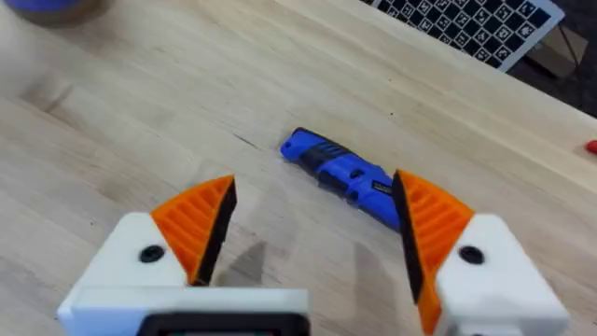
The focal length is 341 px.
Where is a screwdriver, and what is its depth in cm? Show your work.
Position in the image: (345, 174)
Opposite edges: (336, 193), (359, 157)
Span in pixels = √((359 - 336)² + (193 - 157)²) = 43 px
Real span ≈ 5.0 cm
Distance from the camera = focal length × real span / span in pixels = 341 × 5.0 / 43 = 39.7 cm
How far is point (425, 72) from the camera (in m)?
0.510
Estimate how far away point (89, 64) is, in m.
0.432
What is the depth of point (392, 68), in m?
0.504
